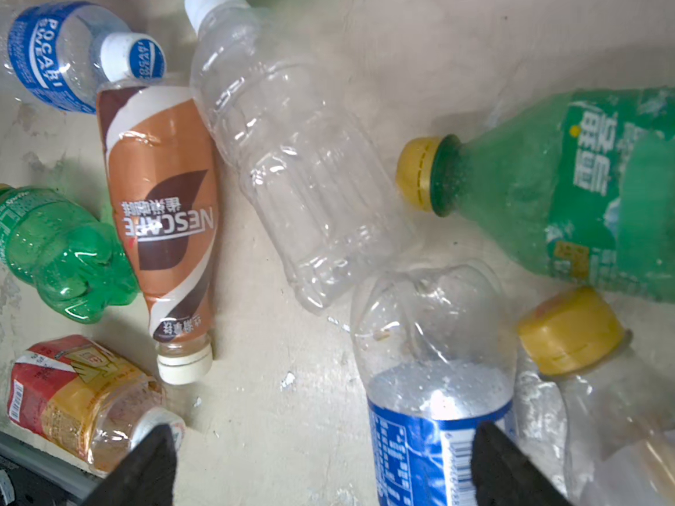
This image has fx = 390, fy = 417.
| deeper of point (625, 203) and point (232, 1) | Point (232, 1) |
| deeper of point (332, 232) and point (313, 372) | Point (313, 372) |
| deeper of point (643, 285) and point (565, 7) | Point (565, 7) |
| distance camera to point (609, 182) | 4.4 inches |
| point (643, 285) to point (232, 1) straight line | 7.6 inches |
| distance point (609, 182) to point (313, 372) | 6.6 inches |
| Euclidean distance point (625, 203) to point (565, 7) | 3.7 inches |
